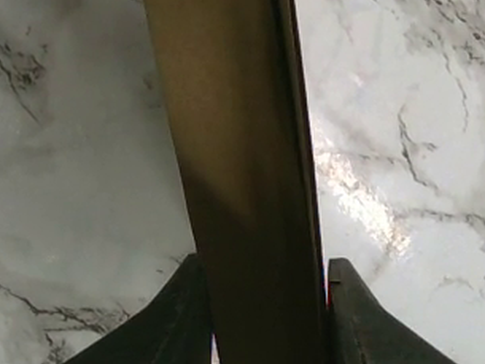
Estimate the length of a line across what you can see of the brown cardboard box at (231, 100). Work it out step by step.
Physical span ≈ 2.6 cm
Edge pixels: (167, 110), (304, 89)
Apparent span = sqrt((304 - 167)^2 + (110 - 89)^2) = 139 px
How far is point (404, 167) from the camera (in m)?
0.227
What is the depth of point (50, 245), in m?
0.198
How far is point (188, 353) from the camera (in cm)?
9.5
